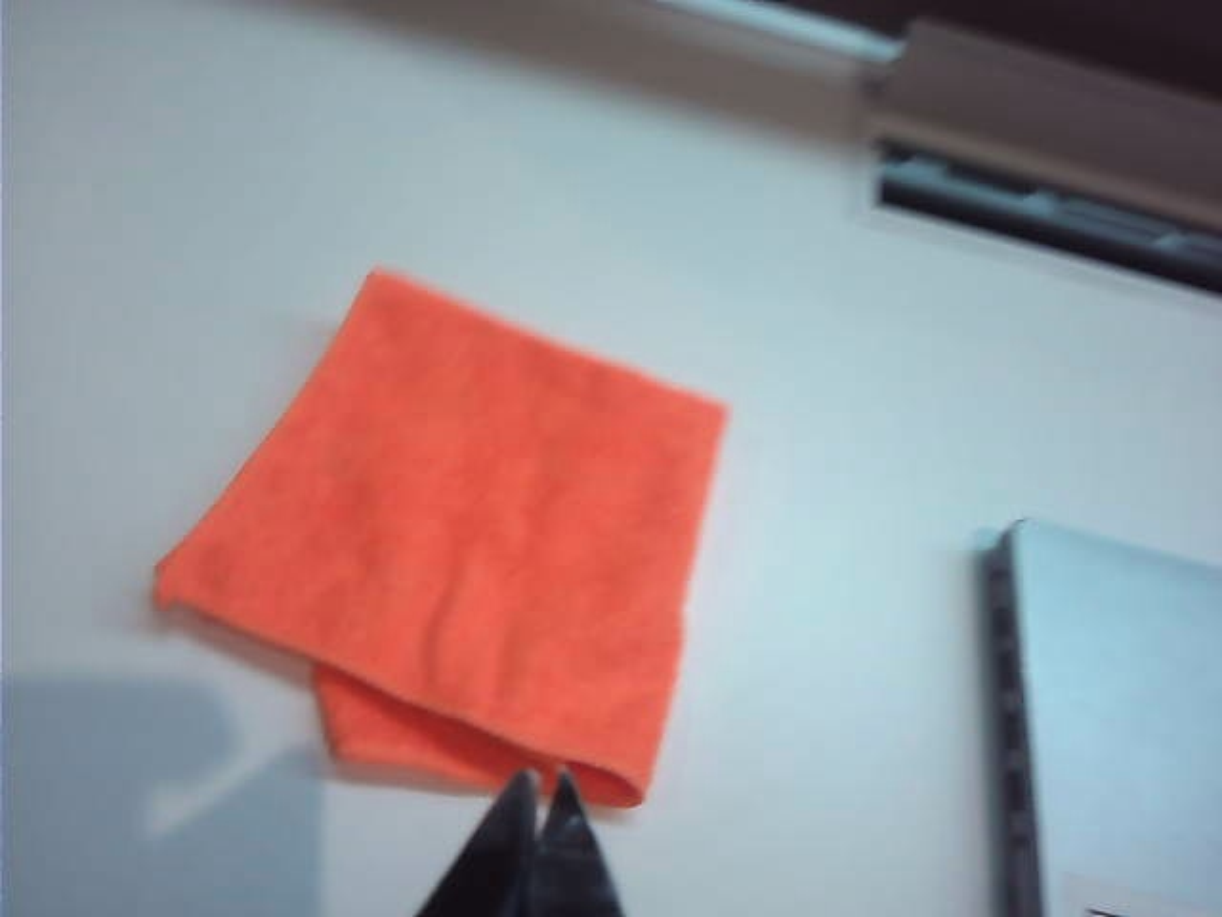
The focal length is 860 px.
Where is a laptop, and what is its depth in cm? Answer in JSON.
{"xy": [1108, 717], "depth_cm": 30.5}
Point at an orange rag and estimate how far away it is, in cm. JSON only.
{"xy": [461, 583], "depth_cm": 29.5}
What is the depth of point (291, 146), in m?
0.419
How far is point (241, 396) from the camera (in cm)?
33.6
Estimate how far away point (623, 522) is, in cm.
31.7
